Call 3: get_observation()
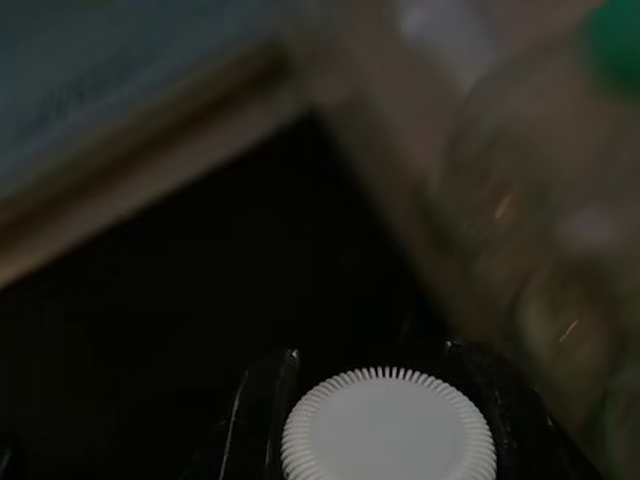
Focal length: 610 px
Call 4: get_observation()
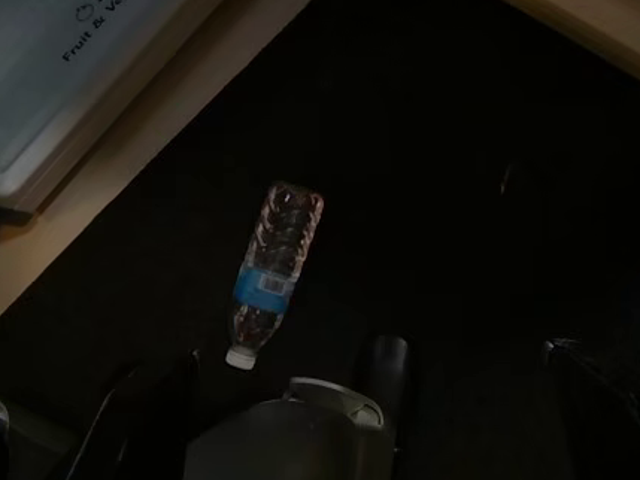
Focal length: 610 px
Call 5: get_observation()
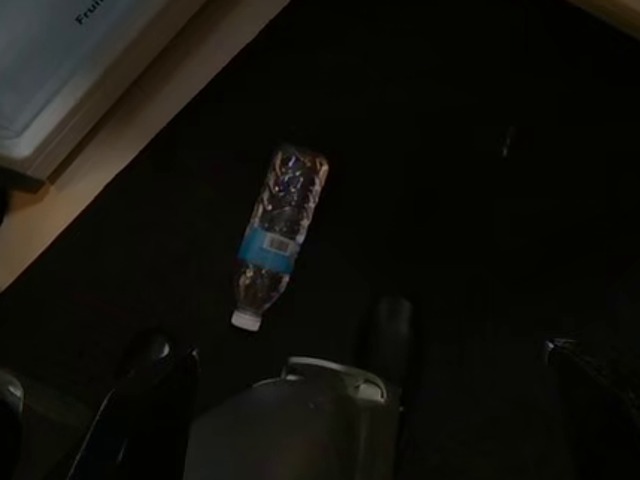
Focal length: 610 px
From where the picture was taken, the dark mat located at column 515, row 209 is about 63.1 centimeters away.
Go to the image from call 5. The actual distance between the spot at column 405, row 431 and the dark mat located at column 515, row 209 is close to 26.2 centimeters.
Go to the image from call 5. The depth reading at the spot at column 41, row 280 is 70.5 centimeters.
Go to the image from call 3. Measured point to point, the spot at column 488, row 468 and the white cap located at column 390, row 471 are 1.2 centimeters apart.
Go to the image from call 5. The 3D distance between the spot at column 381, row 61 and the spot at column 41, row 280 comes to 46.7 centimeters.
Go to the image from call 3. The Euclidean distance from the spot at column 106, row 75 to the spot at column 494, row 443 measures 62.5 centimeters.
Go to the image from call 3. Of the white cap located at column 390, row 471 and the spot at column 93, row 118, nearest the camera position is the white cap located at column 390, row 471.
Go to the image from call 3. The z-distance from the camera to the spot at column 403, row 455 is 7.1 centimeters.
